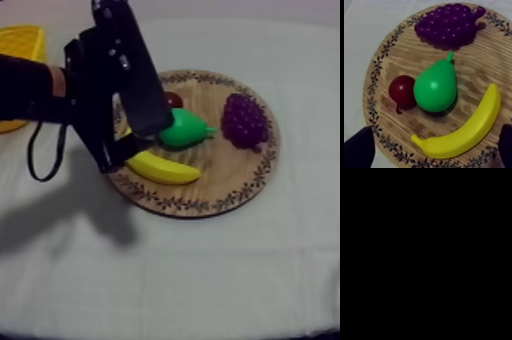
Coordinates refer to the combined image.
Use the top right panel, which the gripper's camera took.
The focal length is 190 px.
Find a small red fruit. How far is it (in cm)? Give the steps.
Pixel: (401, 92)
Endpoints: (400, 75), (403, 109)
Apparent size = sqrt((403 - 400)**2 + (109 - 75)**2) = 34 px
Actual size ~ 5.7 cm
Depth = focal length * actual size / apparent size = 190 * 5.7 / 34 = 31.9 cm
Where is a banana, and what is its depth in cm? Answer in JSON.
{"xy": [466, 127], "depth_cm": 25.8}
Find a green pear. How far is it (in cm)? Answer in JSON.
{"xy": [436, 87], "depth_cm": 27.0}
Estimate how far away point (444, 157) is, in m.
0.27
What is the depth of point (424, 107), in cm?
28.2
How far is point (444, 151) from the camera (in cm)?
26.2
